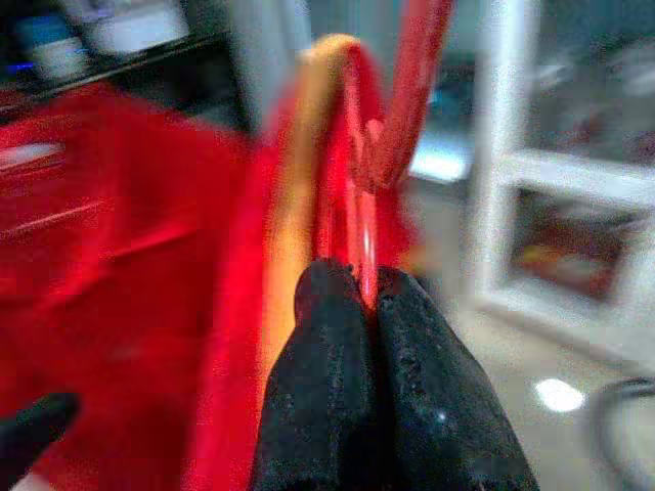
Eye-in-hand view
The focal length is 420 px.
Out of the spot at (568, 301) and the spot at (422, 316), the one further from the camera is the spot at (568, 301).
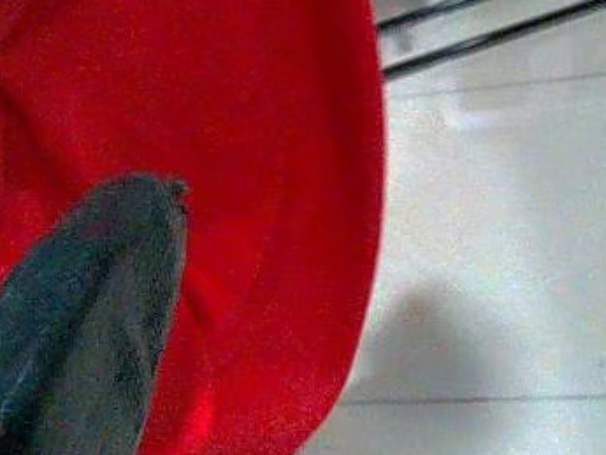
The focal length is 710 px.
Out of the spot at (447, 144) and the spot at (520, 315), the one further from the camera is the spot at (447, 144).
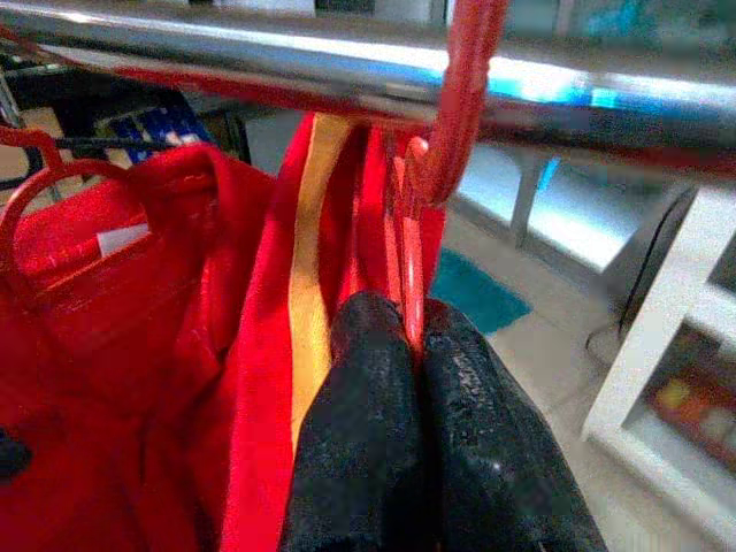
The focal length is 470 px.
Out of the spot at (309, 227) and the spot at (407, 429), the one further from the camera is the spot at (309, 227).
